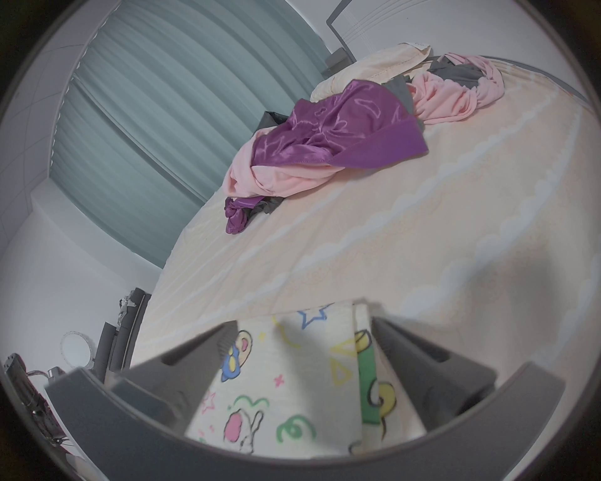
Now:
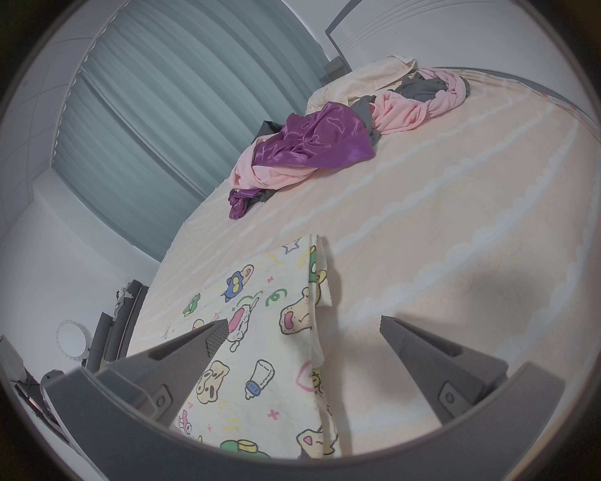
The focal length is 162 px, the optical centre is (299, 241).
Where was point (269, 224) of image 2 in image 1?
[278, 249]
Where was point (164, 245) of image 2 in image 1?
[166, 250]
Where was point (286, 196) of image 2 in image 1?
[300, 207]
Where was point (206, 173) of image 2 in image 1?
[205, 177]
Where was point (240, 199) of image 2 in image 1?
[238, 209]
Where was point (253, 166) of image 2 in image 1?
[252, 167]
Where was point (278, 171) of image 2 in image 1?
[287, 172]
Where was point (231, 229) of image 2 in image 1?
[229, 248]
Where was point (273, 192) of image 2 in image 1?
[281, 200]
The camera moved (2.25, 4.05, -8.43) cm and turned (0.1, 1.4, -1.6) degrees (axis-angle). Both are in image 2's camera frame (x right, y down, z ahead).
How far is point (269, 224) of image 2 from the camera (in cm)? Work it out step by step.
Match in image 1: (278, 249)
Lens distortion: small
Corrected for the turn = (278, 249) rotated by (-0.1, -1.4, 1.6) degrees = (274, 249)
Parallax in y = 249 - 224 = 25 px
Pixels from centre = 249 - 241 = 8 px
Depth = (focal length * move down - pixels from centre * move ahead) / parallax = (162 * 4.05 - 8 * (-8.43)) / 25 = (656.1 - (-67.44)) / 25 = 723.54 / 25 = 28.9 cm
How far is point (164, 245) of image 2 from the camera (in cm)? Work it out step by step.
Match in image 1: (166, 250)
Lens distortion: too large to triangulate
Estimated depth ≈ 186.1 cm
